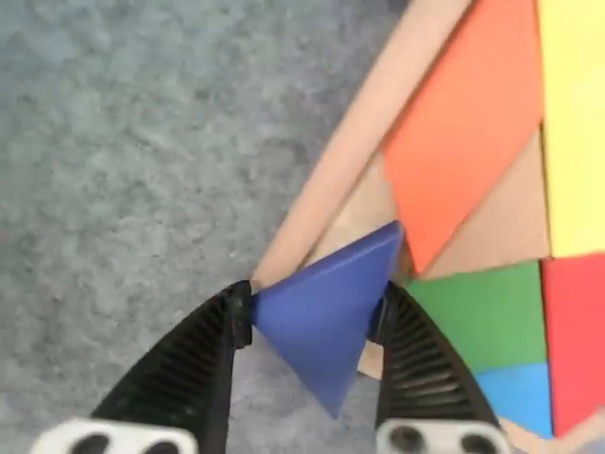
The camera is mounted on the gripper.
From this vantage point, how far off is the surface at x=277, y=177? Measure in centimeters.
12.5 centimetres
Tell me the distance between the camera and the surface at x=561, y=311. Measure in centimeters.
13.1 centimetres
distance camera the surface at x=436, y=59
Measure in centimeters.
9.7 centimetres
